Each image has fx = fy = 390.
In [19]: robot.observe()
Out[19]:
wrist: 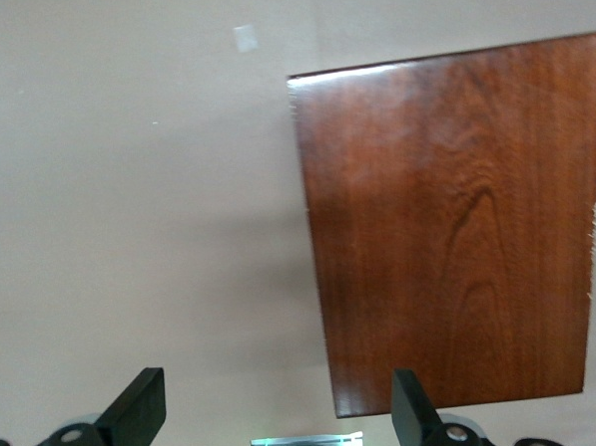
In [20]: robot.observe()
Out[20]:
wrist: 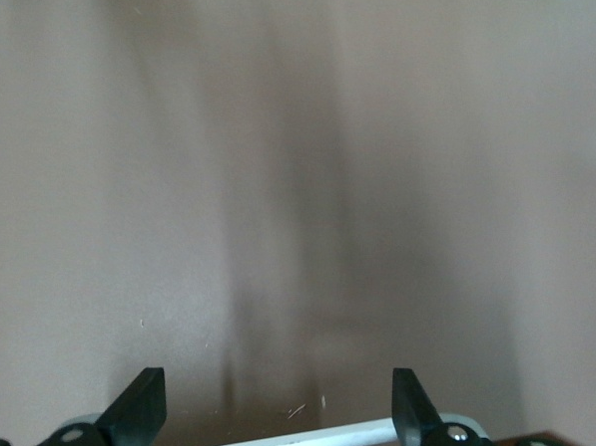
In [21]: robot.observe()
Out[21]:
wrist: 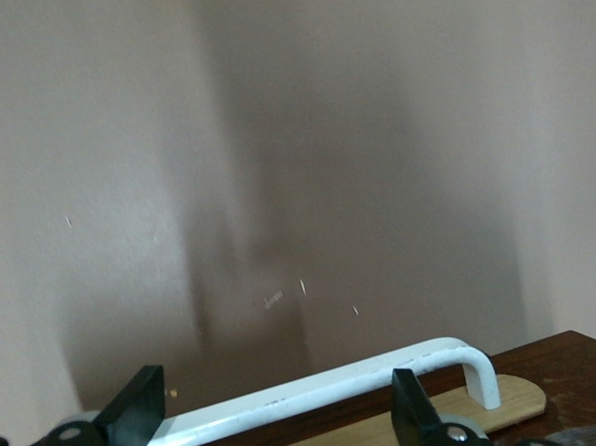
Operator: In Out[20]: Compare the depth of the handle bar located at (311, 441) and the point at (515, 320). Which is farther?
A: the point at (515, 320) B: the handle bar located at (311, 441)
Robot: A
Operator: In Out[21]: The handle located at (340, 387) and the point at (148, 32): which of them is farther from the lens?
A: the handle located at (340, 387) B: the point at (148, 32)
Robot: B
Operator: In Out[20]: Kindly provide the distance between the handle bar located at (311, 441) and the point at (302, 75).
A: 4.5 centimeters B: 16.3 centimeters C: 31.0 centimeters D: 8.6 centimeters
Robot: C
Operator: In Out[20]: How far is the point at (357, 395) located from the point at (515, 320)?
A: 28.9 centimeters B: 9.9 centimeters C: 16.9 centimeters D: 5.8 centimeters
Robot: C
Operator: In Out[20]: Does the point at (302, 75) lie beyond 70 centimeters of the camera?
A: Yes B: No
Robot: B
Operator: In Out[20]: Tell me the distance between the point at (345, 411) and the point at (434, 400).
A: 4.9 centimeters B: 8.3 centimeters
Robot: B
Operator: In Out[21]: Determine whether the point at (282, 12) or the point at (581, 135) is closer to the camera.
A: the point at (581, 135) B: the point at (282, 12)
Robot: B
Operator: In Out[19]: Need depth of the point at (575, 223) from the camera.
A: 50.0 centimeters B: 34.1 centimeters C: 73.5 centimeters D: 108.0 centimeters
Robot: B
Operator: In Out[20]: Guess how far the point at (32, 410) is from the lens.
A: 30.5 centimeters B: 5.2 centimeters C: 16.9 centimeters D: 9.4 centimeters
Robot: A
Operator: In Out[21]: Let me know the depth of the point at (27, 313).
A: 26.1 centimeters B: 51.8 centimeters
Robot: A
